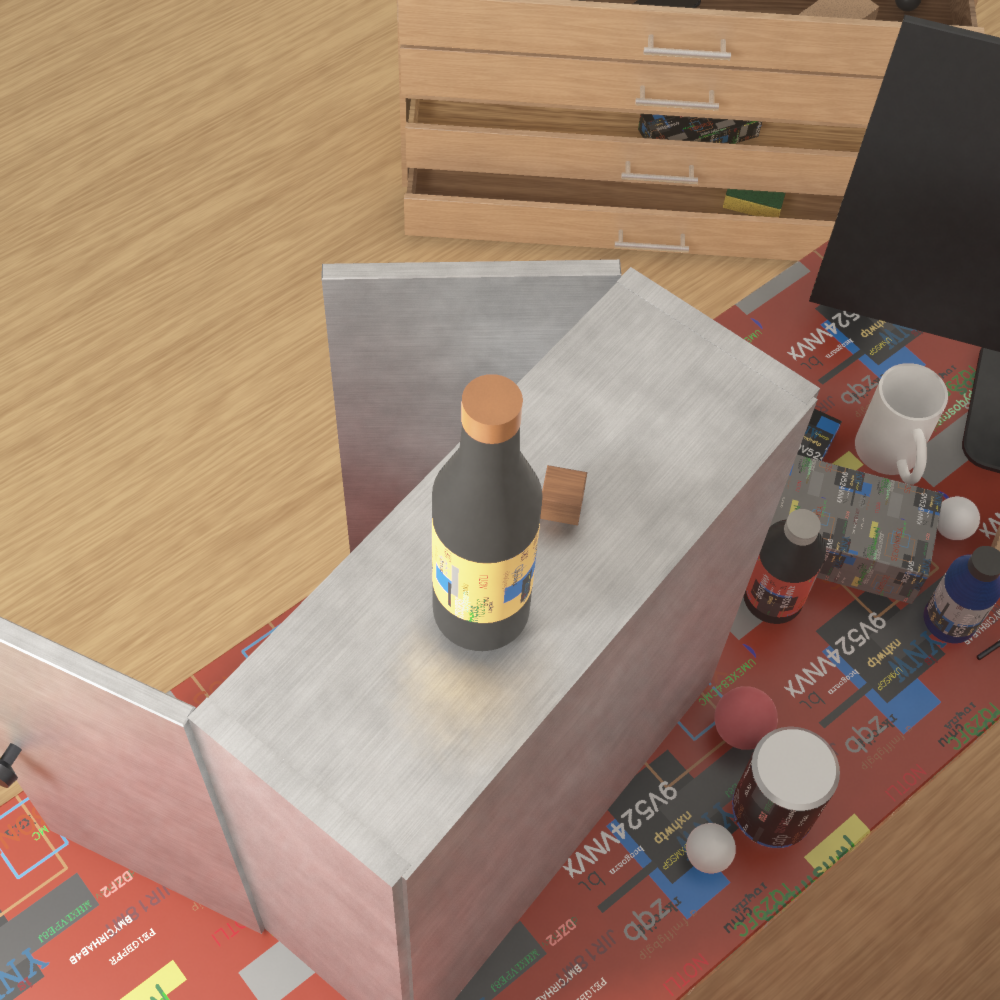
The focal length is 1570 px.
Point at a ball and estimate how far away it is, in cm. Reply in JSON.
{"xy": [745, 717], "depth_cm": 138.9}
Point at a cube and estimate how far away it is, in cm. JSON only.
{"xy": [563, 495], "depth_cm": 97.9}
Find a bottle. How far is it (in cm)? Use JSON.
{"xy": [964, 596], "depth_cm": 142.1}
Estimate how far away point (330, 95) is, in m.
2.861
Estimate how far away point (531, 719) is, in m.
0.932
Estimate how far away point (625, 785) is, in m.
1.402
